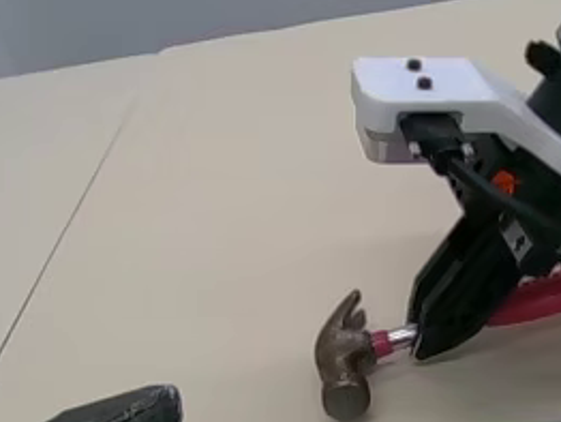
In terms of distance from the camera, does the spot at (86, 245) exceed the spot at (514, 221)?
yes
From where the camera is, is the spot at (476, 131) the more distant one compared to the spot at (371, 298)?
no
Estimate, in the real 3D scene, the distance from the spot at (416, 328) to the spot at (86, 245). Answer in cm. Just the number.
25.3
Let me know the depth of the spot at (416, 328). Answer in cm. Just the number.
36.0
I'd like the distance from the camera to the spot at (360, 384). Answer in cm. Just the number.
34.2
